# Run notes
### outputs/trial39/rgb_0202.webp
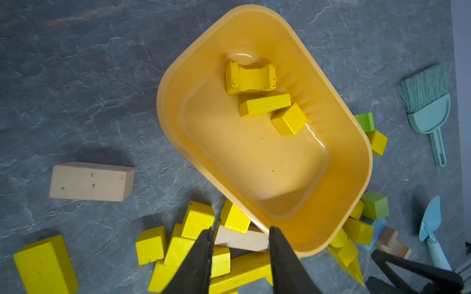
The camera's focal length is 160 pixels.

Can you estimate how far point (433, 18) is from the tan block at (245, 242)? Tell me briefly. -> Approximately 54.9 cm.
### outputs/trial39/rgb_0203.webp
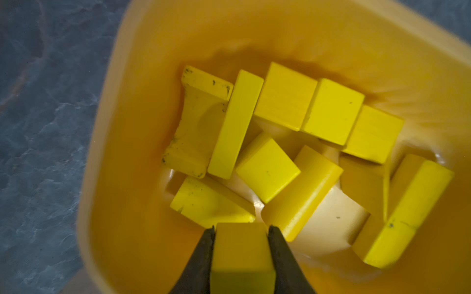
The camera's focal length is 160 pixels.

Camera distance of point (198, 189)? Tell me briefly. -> The camera is 12.0 cm from point (198, 189).
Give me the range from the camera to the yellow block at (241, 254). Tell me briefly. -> The depth is 7.2 cm.
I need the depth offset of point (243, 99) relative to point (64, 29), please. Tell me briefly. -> Estimated -2.1 cm.
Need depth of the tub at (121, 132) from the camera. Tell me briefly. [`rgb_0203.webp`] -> 7.2 cm.
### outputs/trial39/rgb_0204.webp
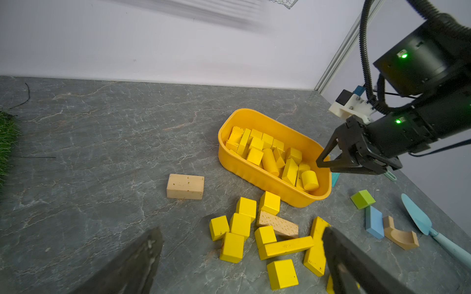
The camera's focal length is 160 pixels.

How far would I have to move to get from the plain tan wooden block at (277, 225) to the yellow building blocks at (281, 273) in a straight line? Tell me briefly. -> Close to 7.1 cm.
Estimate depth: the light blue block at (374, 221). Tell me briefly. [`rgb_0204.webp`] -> Its depth is about 35.6 cm.
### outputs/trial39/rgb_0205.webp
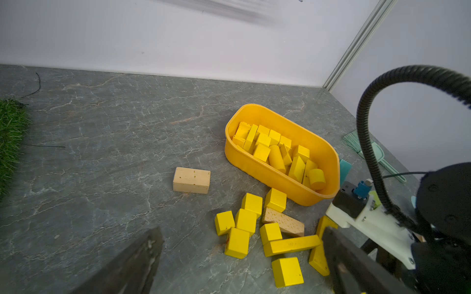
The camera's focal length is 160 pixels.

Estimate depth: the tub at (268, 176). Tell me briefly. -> About 31.5 cm from the camera.
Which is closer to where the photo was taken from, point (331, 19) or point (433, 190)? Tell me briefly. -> Going with point (433, 190).
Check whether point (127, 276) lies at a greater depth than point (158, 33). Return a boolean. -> false
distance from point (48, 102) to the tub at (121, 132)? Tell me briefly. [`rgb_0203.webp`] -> Roughly 10.9 cm in a straight line.
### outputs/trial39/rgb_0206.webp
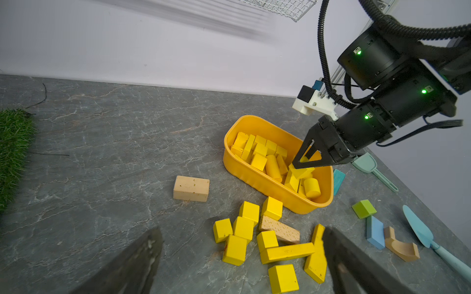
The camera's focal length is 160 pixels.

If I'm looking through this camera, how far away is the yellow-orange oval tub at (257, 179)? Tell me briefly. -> Its depth is about 32.9 cm.
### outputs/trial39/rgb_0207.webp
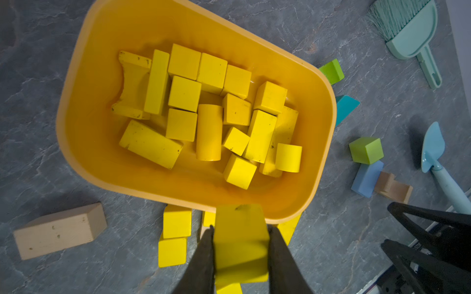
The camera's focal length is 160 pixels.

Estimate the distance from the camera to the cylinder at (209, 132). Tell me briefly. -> The camera is 18.8 cm from the cylinder at (209, 132).
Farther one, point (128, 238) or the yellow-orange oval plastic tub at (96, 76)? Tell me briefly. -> Point (128, 238), by depth.
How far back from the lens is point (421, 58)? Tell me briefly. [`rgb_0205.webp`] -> About 53.1 cm from the camera.
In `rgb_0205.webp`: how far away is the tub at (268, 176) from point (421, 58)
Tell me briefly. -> About 65.7 cm.
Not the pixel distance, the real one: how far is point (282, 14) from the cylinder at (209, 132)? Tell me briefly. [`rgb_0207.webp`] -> Just about 18.9 cm.
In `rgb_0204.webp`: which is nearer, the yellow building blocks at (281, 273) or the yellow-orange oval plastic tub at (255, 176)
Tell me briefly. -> That would be the yellow building blocks.
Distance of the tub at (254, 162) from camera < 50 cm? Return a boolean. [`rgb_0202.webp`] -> true
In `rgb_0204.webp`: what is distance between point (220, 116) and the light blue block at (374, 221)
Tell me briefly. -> Just about 43.0 cm.
